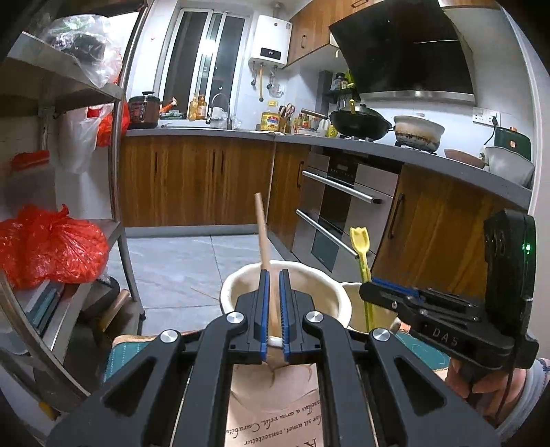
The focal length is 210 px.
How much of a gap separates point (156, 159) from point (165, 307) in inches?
36.73

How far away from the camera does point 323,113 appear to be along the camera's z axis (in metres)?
1.687

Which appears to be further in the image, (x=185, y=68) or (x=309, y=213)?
(x=185, y=68)

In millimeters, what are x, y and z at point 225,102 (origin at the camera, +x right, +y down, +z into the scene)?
(-440, -1147, 1703)

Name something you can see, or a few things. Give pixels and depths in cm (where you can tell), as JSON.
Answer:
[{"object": "wooden stick utensil", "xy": [262, 234]}, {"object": "cream ceramic holder", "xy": [237, 282], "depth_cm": 14.1}, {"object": "yellow utensil", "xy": [360, 241], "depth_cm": 18.5}, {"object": "oven", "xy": [344, 199], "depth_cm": 82.4}, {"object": "steel shelf rack", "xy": [117, 138], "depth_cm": 47.7}]

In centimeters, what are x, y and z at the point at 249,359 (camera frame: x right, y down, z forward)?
(-0.8, 4.8, 6.5)

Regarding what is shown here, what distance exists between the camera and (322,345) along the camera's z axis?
0.220 ft

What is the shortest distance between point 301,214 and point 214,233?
78.8cm

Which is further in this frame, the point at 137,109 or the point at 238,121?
the point at 238,121

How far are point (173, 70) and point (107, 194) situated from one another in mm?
1327

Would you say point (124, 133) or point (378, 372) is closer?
point (378, 372)

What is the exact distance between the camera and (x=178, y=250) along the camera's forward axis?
4.346 ft

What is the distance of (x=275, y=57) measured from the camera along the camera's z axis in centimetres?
148.2

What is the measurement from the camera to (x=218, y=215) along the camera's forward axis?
1.528 m

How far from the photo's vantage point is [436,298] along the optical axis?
14.8cm

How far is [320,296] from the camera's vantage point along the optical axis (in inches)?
6.00

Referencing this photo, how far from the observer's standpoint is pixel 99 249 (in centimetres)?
37.1

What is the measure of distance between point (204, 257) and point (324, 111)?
5.177 ft
